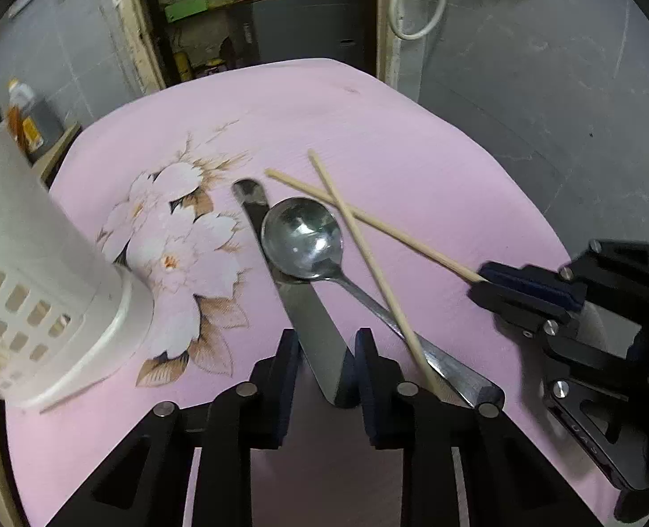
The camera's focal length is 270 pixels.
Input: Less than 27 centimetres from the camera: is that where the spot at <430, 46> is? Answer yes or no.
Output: No.
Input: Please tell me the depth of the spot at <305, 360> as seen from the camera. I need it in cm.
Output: 12.0
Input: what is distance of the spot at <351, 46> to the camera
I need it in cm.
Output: 91.8
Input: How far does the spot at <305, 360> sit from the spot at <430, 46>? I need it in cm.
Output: 96.8
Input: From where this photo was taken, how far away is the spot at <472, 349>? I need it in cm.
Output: 11.3
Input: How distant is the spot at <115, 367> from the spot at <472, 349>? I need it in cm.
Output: 18.8
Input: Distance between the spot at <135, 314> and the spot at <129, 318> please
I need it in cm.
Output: 0.4
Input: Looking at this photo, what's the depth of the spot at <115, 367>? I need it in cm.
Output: 11.1
